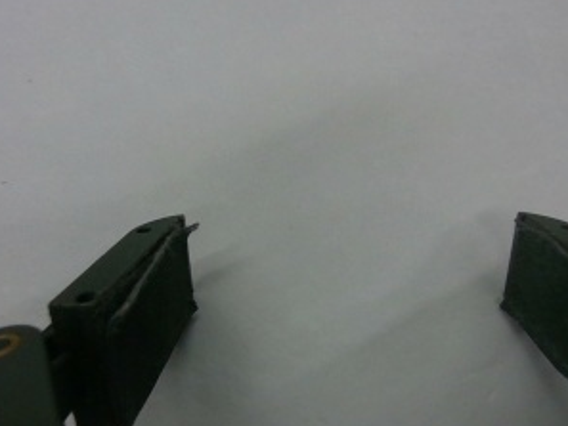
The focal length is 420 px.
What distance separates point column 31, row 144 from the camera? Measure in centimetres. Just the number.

13.0

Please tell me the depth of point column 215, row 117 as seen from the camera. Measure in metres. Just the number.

0.131

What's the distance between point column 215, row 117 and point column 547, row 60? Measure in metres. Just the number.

0.115

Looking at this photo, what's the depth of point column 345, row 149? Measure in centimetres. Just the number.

12.3

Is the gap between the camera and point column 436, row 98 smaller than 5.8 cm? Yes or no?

no

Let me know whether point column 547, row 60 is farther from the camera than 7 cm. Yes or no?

yes

